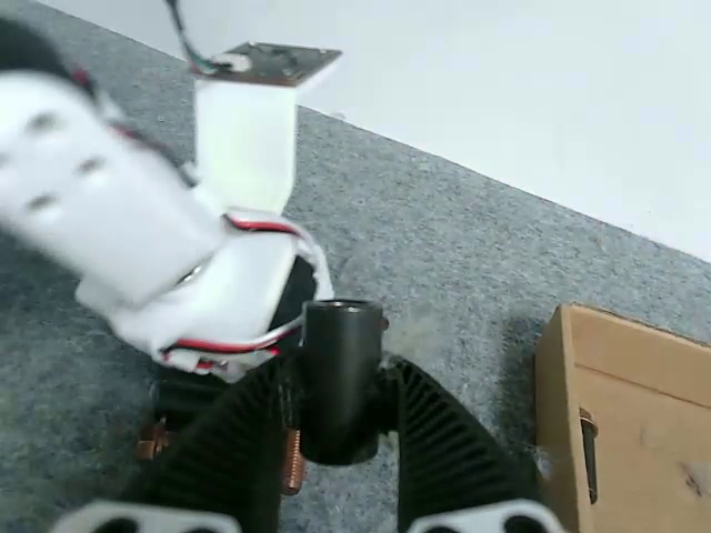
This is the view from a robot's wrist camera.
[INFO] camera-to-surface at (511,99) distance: 0.408 meters
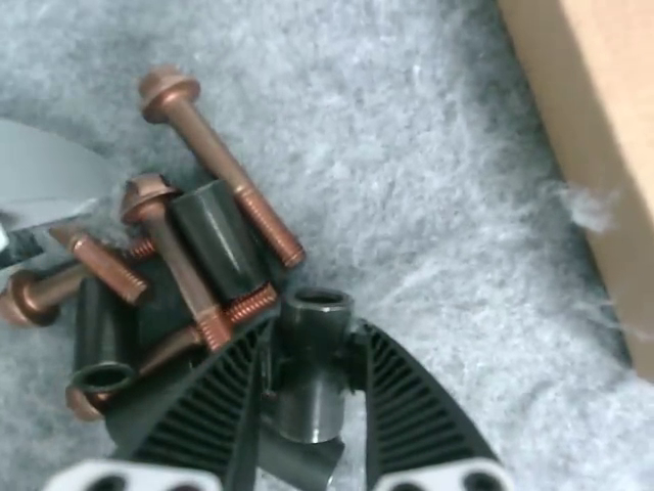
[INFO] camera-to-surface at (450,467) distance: 0.075 meters
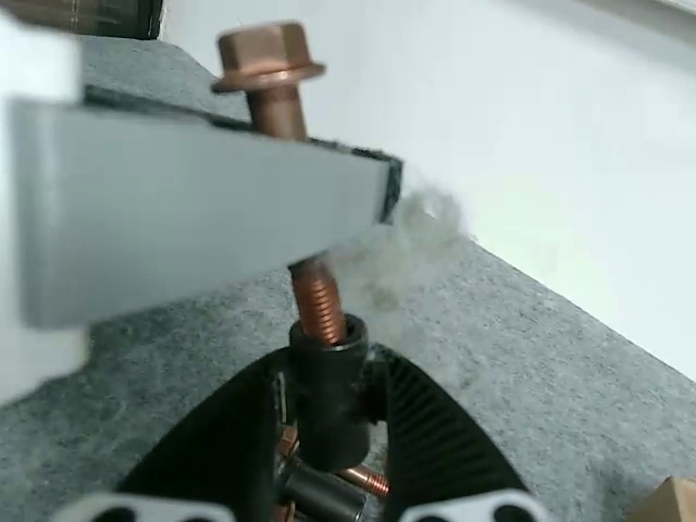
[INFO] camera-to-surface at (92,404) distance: 0.219 meters
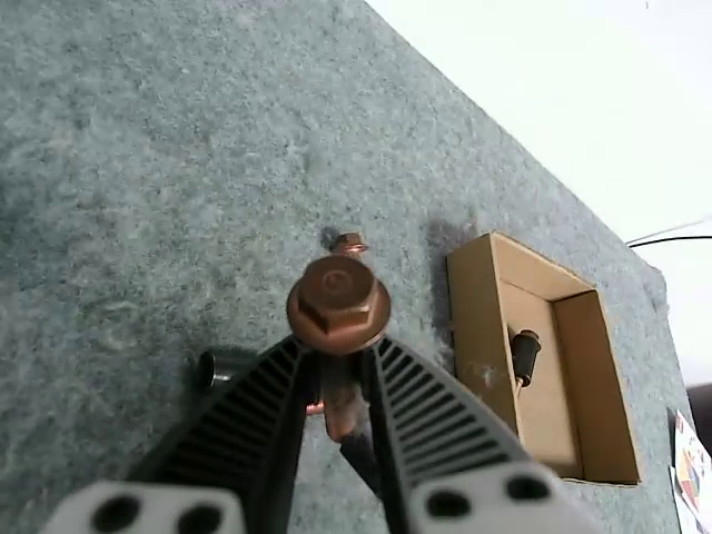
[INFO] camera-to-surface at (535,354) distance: 0.362 meters
